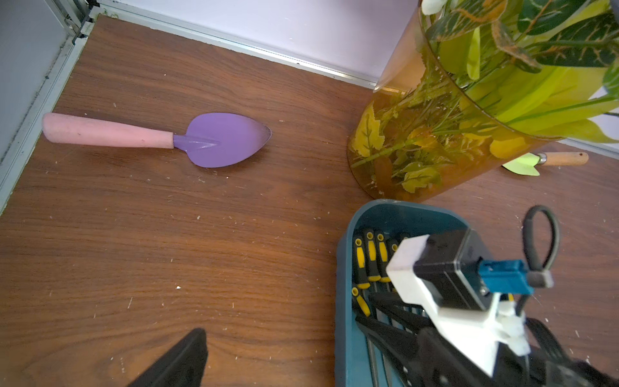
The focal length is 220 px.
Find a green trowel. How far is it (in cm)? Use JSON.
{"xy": [521, 165], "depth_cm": 41.4}
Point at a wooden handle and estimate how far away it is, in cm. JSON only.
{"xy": [67, 129], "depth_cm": 21.6}
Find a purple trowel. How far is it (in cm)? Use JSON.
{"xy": [222, 137], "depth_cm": 27.9}
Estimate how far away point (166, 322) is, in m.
0.212
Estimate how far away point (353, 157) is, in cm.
30.8
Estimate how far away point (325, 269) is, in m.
0.265
